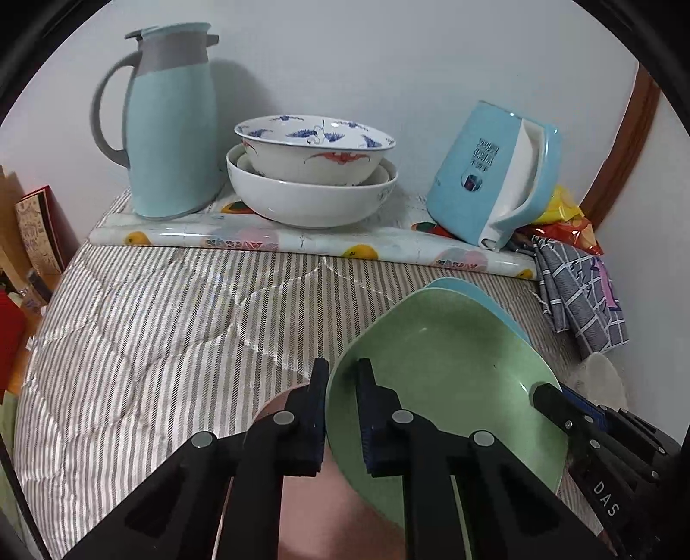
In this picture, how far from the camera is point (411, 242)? Roughly 276mm.
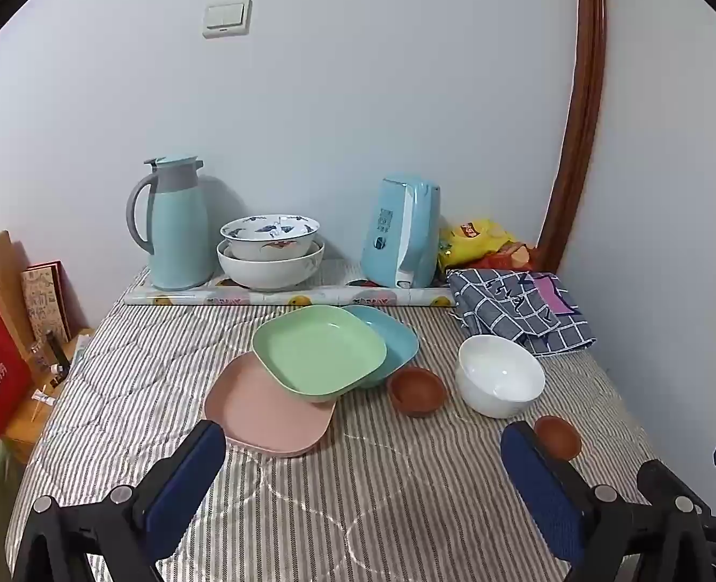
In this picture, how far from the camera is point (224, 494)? Roughly 255mm.
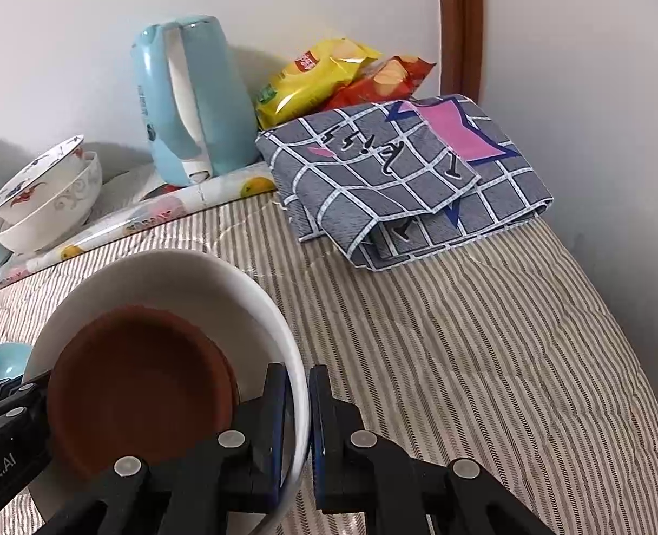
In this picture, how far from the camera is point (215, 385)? Roughly 103mm.
